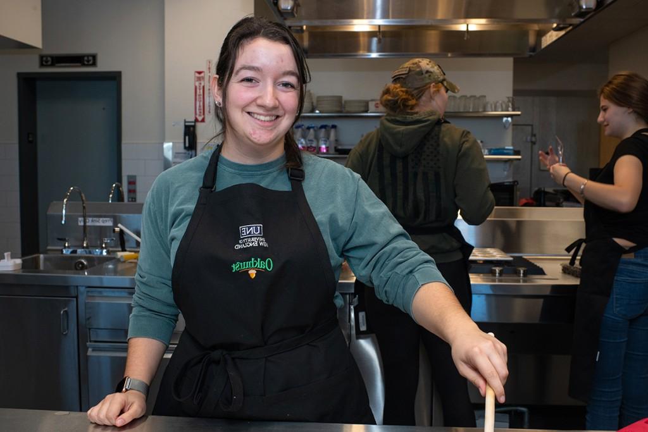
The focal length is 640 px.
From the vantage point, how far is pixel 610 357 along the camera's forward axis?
254 cm

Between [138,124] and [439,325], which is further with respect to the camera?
[138,124]

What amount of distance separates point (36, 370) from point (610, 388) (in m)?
2.43

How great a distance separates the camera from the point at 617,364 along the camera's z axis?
2.54 m

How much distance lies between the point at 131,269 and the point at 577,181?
202cm

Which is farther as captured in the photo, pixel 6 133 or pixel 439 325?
pixel 6 133

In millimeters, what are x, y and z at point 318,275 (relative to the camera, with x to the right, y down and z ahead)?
(-11, 124, 1338)

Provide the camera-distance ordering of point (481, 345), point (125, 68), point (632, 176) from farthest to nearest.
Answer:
point (125, 68) > point (632, 176) > point (481, 345)

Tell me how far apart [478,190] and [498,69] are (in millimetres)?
4492

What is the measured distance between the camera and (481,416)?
11.0ft

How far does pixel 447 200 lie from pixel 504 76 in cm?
451

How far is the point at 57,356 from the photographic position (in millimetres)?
2818

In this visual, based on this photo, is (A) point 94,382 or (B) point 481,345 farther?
(A) point 94,382

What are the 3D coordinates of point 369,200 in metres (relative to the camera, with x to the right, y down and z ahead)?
(0.10, -0.03, 1.41)

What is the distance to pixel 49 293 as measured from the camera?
9.21 feet

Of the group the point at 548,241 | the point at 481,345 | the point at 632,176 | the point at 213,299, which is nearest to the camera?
the point at 481,345

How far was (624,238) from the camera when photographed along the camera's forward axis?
100 inches

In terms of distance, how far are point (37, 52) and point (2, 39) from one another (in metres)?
2.70

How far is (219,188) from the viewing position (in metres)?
1.38

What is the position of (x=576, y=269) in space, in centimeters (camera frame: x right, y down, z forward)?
(117, 25, 297)

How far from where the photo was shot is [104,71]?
6.24 m

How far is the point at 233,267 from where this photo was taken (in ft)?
4.24

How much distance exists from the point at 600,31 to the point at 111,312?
6744mm
